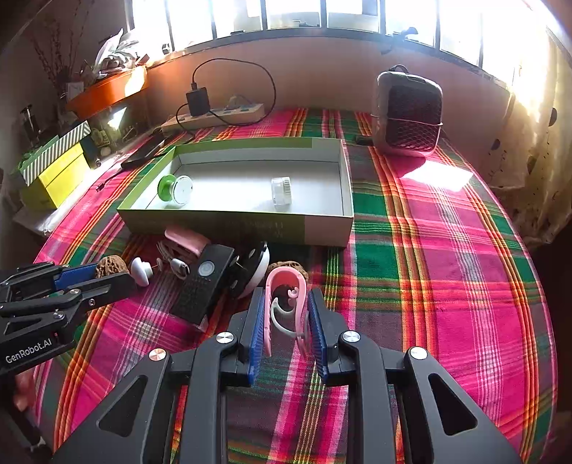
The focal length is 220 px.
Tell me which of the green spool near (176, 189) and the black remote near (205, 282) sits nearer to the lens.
black remote

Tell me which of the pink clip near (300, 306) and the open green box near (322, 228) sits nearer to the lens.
pink clip

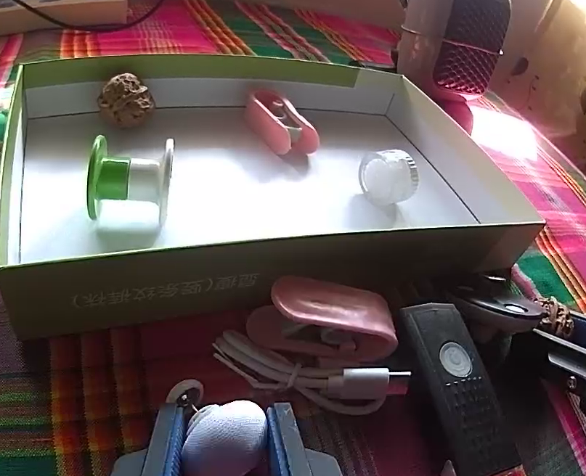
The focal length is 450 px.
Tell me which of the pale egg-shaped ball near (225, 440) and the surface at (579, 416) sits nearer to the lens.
pale egg-shaped ball near (225, 440)

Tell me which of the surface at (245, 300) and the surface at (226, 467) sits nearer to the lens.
surface at (226, 467)

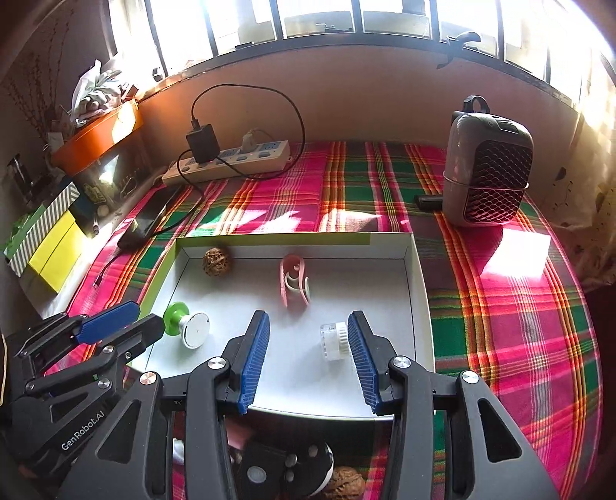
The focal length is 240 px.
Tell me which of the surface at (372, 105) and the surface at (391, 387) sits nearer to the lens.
surface at (391, 387)

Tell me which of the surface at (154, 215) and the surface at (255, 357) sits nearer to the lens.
surface at (255, 357)

